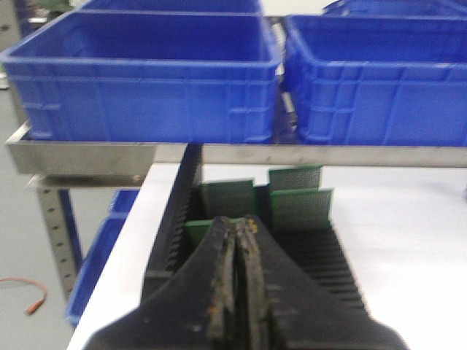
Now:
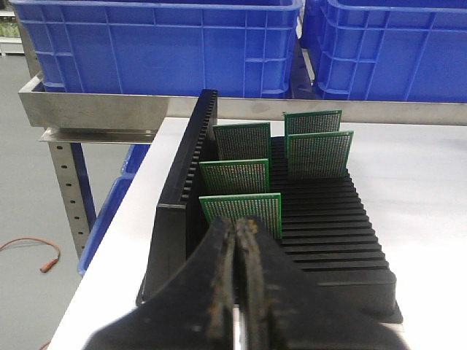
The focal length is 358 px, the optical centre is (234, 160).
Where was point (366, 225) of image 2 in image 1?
[347, 282]
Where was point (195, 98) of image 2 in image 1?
[182, 146]
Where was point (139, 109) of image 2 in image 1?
[127, 157]
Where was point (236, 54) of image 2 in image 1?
[221, 104]
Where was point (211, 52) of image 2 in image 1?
[196, 103]
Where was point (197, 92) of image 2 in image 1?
[184, 139]
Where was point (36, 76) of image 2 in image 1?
[24, 125]
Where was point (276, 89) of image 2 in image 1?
[260, 135]
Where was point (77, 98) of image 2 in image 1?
[65, 147]
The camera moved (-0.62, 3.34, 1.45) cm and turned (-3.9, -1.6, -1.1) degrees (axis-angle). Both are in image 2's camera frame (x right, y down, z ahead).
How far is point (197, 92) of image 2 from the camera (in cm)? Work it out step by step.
Match in image 1: (184, 139)
Lens distortion: small
With the camera's turn undone = (184, 139) rotated by (3.9, 1.6, 1.1) degrees = (195, 114)
Disparity in y = 114 - 92 = 22 px
Pixels from centre = 114 - 160 = -46 px
Depth = (focal length * move down - pixels from centre * move ahead) / disparity = (358 * 3.34 - (-46) * 1.45) / 22 = (1195.72 - (-66.7)) / 22 = 1262.42 / 22 = 57.4 cm
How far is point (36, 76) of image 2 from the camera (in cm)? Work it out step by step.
Match in image 1: (24, 125)
Lens distortion: small
With the camera's turn undone = (24, 125) rotated by (3.9, 1.6, 1.1) degrees = (36, 97)
Disparity in y = 97 - 76 = 21 px
Pixels from centre = 97 - 160 = -63 px
Depth = (focal length * move down - pixels from centre * move ahead) / disparity = (358 * 3.34 - (-63) * 1.45) / 21 = (1195.72 - (-91.35)) / 21 = 1287.07 / 21 = 61.3 cm
